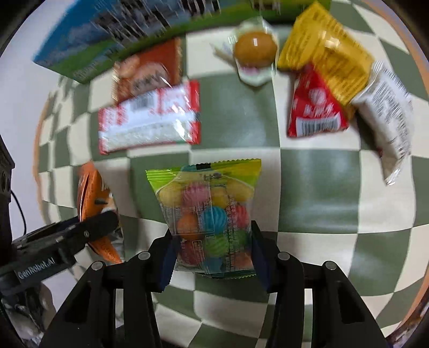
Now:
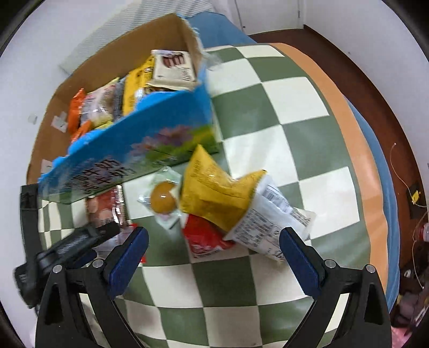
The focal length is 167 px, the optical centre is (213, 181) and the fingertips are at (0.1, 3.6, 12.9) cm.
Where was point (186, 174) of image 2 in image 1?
[300, 20]
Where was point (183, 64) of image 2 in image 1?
out of view
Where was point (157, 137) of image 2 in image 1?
out of view
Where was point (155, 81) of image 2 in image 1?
out of view
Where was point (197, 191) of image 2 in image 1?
[319, 36]
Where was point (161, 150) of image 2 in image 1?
out of view
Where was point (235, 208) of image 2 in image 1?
[361, 71]
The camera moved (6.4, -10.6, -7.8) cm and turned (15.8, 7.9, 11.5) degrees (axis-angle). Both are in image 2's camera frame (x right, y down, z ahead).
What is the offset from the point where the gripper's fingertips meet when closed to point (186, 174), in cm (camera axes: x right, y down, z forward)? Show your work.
Match in image 1: (300, 20)
Lens distortion: too large to triangulate
Depth ≈ 18.5 cm
Right of the camera = (x − centre x) × depth / focal length = (186 − 213) × 18.5 / 167 = -3.0 cm
Down from the camera = (y − centre y) × depth / focal length = (174 − 181) × 18.5 / 167 = -0.8 cm
Offset = (right, down, depth) − fingertips = (-3.0, -0.8, 18.5) − (0.1, 3.6, 12.9) = (-3.1, -4.4, 5.6) cm
Between the fingers? no
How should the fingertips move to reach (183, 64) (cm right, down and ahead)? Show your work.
Match in image 1: out of view, so can't triangulate
Depth ≈ 22.1 cm
Right of the camera ≈ -4.9 cm
Down from the camera ≈ -19.1 cm
Offset = (right, down, depth) − fingertips = (-4.9, -19.1, 22.1) − (0.1, 3.6, 12.9) = (-5.0, -22.7, 9.2) cm
Between the fingers? no
